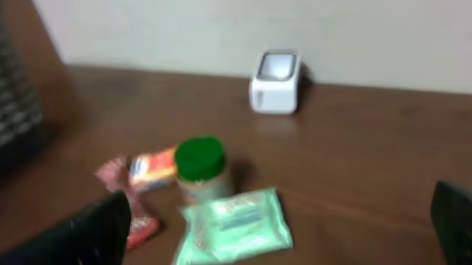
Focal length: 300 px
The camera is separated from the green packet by 0.334 metres.
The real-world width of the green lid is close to 0.056 metres.
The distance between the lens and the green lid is 0.347 metres.
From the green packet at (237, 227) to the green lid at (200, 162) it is 0.085 metres.
